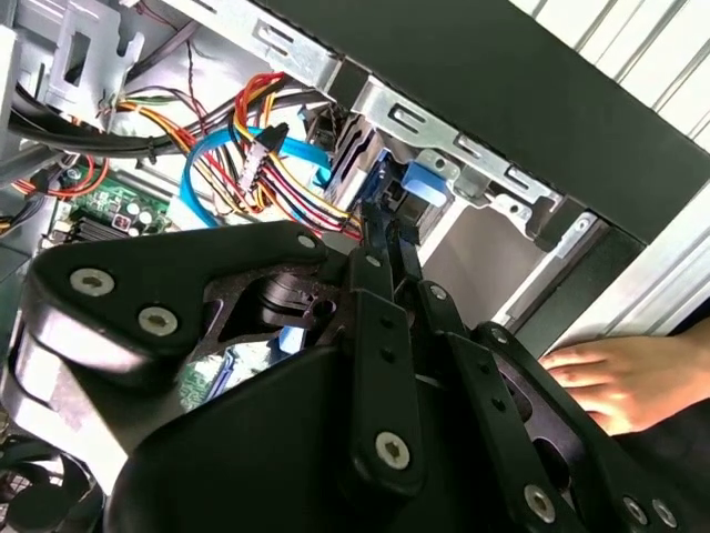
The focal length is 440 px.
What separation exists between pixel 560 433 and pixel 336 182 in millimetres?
151

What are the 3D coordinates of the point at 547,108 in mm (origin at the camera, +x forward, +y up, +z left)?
(140, 50, -62)

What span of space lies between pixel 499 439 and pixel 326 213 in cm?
11.4

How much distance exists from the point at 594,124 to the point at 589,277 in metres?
0.059

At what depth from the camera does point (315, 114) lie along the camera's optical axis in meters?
0.280

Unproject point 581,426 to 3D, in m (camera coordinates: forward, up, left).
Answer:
(0.096, -0.036, -0.050)

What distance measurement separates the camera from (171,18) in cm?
26.4

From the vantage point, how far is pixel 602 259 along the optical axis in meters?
0.167

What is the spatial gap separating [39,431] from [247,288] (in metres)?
0.049

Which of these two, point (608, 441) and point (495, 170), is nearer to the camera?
point (608, 441)

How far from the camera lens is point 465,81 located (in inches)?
5.32

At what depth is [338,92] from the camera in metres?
0.139

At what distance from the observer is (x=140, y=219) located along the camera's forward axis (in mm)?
306

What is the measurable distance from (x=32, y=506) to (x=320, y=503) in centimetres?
36.8

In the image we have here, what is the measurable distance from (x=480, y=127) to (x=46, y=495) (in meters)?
0.389

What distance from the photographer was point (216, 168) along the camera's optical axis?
249 millimetres

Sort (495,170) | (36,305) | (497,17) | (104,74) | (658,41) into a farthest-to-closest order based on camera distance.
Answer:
(658,41), (104,74), (495,170), (497,17), (36,305)

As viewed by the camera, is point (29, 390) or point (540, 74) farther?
point (540, 74)

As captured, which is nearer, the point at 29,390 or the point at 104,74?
the point at 29,390

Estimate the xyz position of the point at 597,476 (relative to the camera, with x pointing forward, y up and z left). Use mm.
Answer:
(84, -41, -47)

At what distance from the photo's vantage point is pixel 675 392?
0.395 metres

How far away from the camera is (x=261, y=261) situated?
9.6cm

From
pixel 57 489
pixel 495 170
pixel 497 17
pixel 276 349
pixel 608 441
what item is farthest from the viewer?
pixel 57 489
